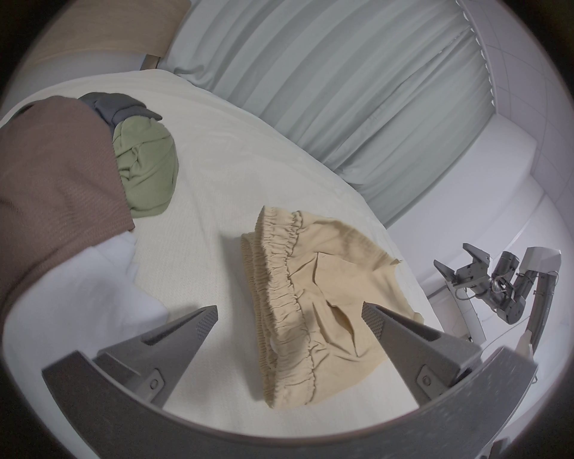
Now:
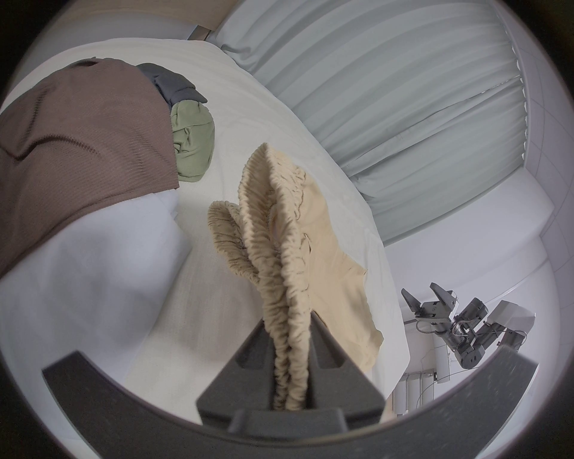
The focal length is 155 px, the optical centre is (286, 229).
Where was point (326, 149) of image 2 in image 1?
[303, 148]
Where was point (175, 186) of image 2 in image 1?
[128, 226]
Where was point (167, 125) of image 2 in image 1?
[109, 150]
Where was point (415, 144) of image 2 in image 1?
[389, 120]
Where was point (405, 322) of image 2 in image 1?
[429, 296]
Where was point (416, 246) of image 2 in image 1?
[417, 220]
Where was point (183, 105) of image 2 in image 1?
[128, 123]
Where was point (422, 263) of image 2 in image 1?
[427, 234]
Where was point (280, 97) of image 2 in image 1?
[244, 108]
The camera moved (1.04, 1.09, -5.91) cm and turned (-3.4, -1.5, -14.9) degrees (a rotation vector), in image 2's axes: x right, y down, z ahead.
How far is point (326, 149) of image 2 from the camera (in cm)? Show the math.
Same point in image 1: (303, 148)
Lens distortion: too large to triangulate
Depth ≈ 113.3 cm
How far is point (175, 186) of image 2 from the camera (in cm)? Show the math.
Same point in image 1: (128, 226)
Lens distortion: too large to triangulate
Depth ≈ 14.8 cm
